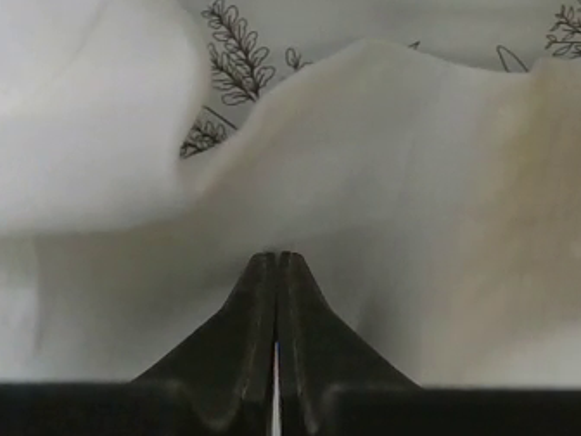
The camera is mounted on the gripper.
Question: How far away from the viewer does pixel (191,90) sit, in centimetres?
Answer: 13.4 centimetres

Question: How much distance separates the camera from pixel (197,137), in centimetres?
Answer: 14.1 centimetres

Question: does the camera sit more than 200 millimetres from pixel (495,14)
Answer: no

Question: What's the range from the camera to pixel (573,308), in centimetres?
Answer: 15.8 centimetres

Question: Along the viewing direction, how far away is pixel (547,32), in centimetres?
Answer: 13.6 centimetres

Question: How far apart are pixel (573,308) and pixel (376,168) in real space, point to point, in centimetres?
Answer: 5.8 centimetres

